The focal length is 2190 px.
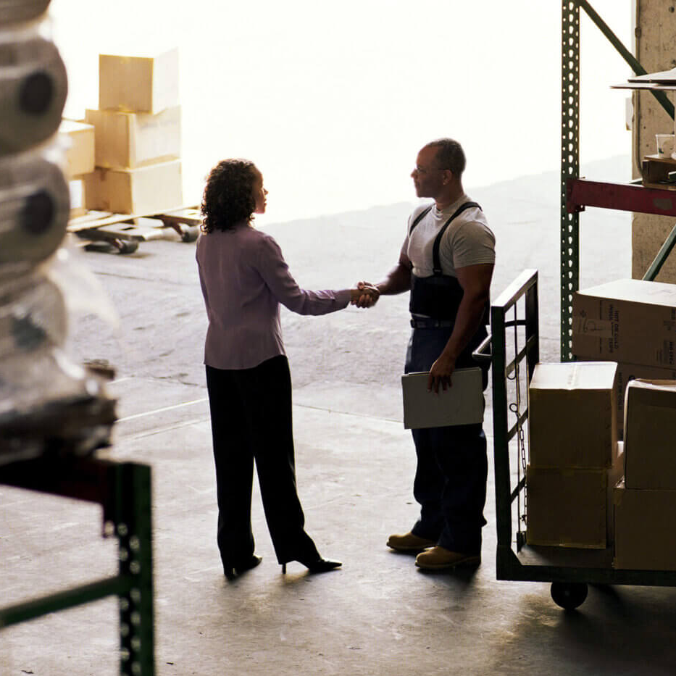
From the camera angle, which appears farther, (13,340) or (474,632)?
(474,632)

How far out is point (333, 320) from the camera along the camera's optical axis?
18.4 m

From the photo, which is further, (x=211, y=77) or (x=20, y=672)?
(x=211, y=77)

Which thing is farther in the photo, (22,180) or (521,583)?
(521,583)

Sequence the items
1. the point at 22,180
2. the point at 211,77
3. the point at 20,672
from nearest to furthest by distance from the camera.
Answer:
the point at 22,180
the point at 20,672
the point at 211,77

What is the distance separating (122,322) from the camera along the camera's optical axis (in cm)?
1840

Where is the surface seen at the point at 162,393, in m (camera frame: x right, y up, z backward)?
(-1.20, -0.38, -15.02)

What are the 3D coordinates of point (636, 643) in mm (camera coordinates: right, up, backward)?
(1152, -1177, -8438)

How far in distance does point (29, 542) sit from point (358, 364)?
20.1 feet

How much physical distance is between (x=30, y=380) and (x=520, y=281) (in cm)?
572

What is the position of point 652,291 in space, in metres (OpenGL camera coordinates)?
(1.31, 0.19, -9.11)

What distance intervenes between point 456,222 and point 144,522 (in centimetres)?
581

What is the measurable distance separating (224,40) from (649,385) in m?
40.6

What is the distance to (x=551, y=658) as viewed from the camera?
824 cm

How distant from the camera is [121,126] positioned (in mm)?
20549

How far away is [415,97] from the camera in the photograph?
41788 millimetres

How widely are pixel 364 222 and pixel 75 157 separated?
566 cm

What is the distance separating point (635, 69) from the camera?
10110 mm

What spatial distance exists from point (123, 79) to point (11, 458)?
17.7 m

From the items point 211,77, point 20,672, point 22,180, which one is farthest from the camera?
point 211,77

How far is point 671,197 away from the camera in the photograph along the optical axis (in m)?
8.48

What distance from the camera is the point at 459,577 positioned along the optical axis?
9.65m

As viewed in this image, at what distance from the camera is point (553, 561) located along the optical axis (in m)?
8.45
